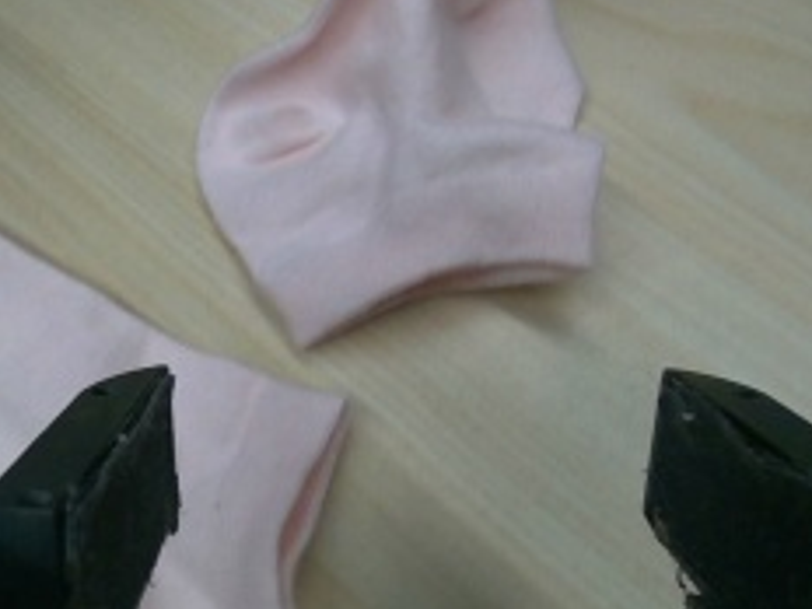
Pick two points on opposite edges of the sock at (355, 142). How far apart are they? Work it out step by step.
True size ≈ 9.2 cm
Endpoints: (201, 184), (580, 82)
Apparent size = √((580 - 201)² + (184 - 82)²) = 392 px
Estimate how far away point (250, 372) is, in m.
0.159
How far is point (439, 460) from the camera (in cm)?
15.3
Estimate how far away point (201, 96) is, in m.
0.191
